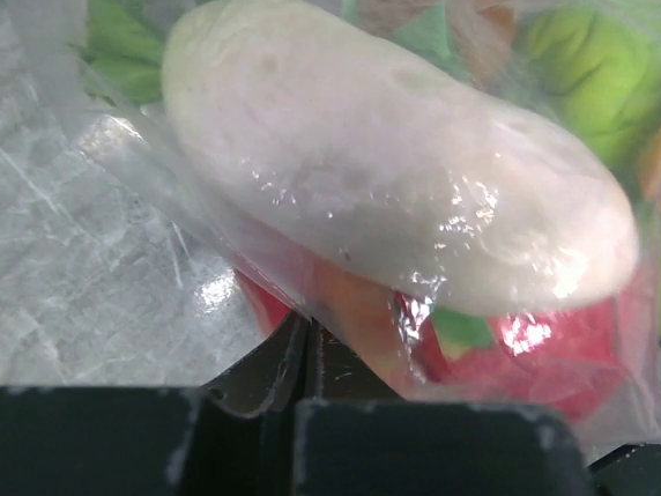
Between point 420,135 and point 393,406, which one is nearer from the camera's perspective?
point 393,406

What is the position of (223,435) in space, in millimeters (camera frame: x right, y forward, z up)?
(-10, 42, -18)

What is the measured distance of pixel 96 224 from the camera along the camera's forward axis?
0.19m

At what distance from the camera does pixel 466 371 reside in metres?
0.17

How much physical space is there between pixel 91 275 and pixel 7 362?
2.29 inches

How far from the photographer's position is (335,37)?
0.464 ft

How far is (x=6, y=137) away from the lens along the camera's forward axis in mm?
177

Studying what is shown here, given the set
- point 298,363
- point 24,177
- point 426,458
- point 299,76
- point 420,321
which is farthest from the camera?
point 24,177

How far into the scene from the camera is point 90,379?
0.21 metres

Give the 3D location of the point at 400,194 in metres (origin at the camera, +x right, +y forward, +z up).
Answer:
(0.022, 0.143, 0.017)

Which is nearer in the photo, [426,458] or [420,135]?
[426,458]

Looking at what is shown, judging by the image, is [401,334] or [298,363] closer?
[298,363]

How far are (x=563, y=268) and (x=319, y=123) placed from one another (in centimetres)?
8.8

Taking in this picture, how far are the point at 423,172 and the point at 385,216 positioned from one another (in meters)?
0.02

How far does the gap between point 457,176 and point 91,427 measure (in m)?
0.13

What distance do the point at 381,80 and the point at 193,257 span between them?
0.12m

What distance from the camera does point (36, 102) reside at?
175 millimetres

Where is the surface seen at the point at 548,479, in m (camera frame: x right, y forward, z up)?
(0.015, 0.029, -0.015)

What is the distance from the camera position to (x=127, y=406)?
33mm

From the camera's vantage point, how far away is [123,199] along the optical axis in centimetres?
19.2

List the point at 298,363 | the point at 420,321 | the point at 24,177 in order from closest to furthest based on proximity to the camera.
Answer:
the point at 298,363 → the point at 420,321 → the point at 24,177

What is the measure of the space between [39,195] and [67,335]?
2.55 inches

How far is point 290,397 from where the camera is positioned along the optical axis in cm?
7.6
